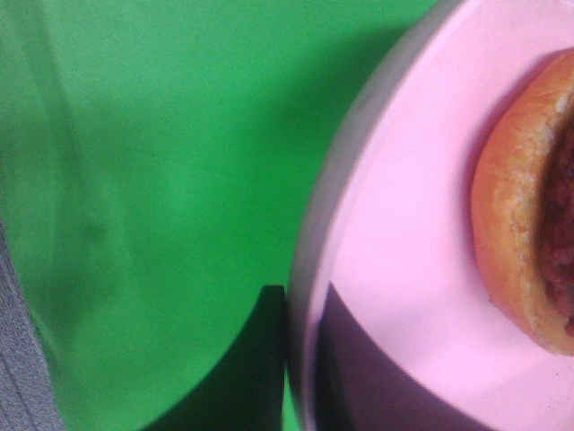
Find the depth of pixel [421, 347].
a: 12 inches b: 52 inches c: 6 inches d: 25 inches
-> c
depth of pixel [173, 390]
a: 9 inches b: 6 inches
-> a
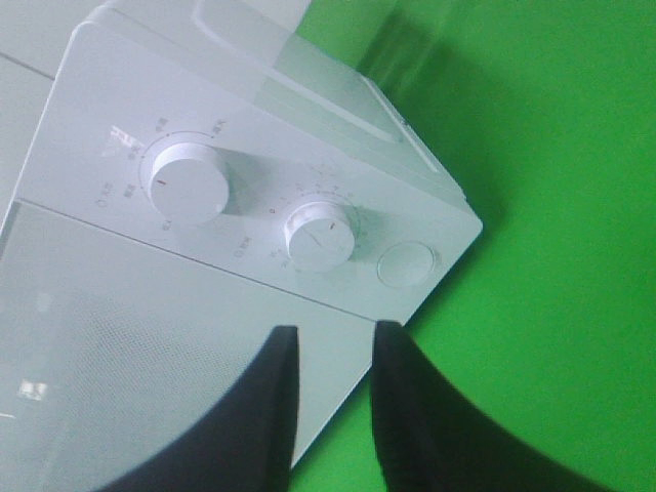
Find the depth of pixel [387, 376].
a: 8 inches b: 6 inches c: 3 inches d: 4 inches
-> d
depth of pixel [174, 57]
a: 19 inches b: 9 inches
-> b
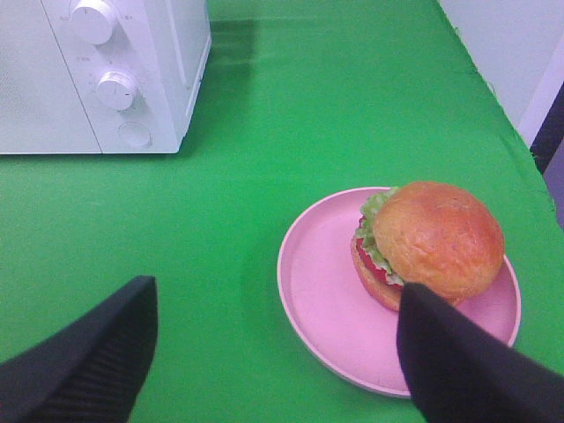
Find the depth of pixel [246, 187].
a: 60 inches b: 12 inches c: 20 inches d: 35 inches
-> c
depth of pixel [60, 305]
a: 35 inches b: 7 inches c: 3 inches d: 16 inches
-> d
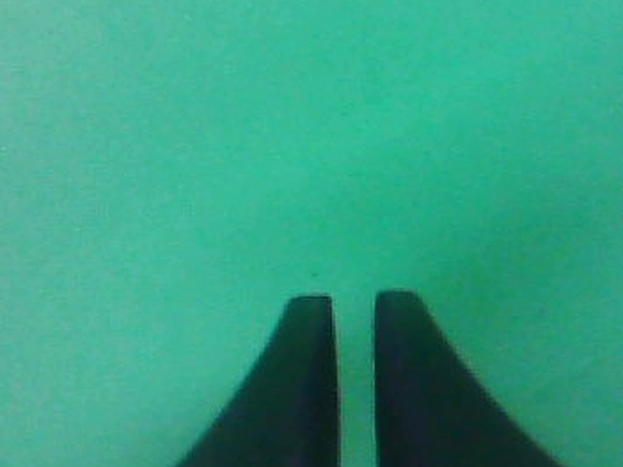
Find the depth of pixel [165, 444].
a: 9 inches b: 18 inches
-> a
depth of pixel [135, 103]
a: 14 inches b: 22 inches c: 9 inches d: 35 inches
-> c
